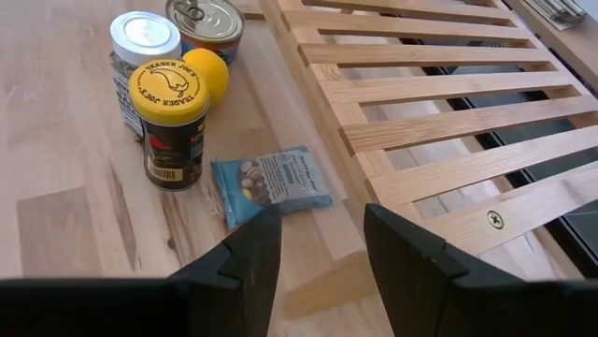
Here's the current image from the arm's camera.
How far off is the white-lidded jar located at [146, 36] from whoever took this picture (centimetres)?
20.9 cm.
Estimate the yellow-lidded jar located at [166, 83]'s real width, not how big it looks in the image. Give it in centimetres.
4.1 cm.
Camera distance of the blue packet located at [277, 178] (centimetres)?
28.3 cm.
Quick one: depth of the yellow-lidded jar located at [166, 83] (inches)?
7.6 in.
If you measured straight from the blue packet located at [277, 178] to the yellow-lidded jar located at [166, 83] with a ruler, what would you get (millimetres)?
128 mm.
